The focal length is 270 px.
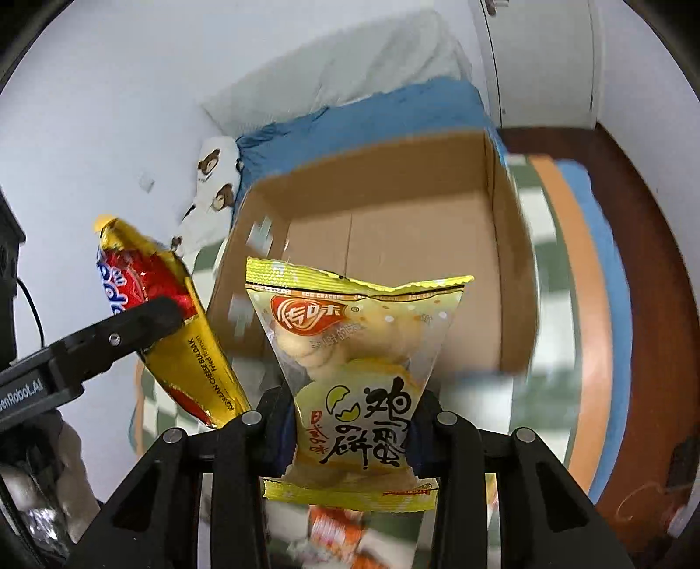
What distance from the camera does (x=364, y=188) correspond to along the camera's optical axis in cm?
27.3

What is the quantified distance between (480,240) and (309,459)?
24.9 cm

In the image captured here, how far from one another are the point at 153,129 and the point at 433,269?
4.762 ft

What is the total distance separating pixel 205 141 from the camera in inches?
46.41

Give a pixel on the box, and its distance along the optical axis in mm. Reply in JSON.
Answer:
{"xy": [438, 245], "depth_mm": 263}

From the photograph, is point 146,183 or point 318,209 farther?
point 146,183

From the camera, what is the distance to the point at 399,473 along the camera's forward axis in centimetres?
8.7

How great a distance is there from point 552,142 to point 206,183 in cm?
184.6

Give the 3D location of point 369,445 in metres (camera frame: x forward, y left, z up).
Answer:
(0.085, -0.007, -0.053)

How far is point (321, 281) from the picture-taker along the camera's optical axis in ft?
0.27

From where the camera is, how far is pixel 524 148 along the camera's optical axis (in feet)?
3.40

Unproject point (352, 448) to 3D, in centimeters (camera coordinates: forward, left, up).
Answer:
(8.6, -0.2, -5.5)

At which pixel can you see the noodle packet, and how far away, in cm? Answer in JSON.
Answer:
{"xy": [184, 346], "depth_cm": 13.6}

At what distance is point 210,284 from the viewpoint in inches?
15.16

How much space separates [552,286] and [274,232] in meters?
0.32

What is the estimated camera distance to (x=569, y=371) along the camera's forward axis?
169mm

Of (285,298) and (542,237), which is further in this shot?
(542,237)

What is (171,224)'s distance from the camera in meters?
1.04

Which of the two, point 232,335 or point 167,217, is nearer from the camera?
point 232,335
